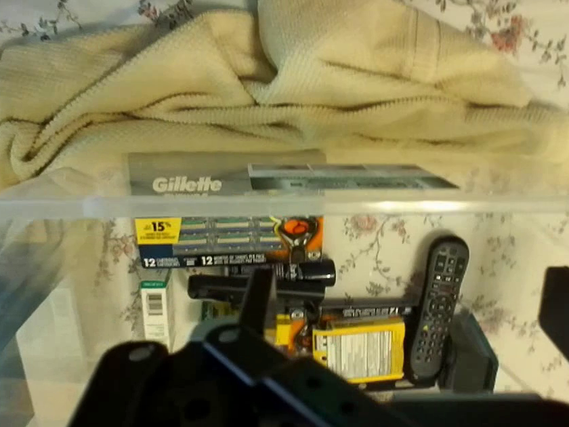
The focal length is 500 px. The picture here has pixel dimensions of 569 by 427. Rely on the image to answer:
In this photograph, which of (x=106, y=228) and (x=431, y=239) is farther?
(x=431, y=239)

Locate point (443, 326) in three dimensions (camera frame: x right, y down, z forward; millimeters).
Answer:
(193, 137, 589)

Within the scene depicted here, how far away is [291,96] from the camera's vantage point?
46.2 cm

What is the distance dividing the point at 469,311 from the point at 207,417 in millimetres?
573

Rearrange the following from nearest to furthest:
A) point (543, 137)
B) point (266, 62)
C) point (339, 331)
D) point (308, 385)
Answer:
point (308, 385), point (266, 62), point (543, 137), point (339, 331)

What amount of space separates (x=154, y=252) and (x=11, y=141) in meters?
0.169

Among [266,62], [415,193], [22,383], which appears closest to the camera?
[415,193]

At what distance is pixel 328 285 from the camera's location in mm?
576

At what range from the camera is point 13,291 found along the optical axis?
15.33 inches

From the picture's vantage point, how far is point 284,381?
3.59 inches

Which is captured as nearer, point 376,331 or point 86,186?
point 86,186

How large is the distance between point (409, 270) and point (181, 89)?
337mm

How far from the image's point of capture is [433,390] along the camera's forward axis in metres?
0.633

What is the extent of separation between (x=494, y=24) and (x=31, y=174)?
0.486 m

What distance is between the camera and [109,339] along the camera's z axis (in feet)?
1.953

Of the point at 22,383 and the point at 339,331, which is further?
the point at 339,331

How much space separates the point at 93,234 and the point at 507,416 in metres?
0.497

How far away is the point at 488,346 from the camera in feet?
1.817

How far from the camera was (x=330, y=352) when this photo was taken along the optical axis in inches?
23.02

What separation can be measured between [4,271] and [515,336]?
1.925 ft

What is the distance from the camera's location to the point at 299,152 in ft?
1.702

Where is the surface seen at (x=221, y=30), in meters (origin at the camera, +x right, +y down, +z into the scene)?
(-0.057, -0.170, 0.470)

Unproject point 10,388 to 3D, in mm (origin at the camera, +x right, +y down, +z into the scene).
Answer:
(-189, 121, 355)
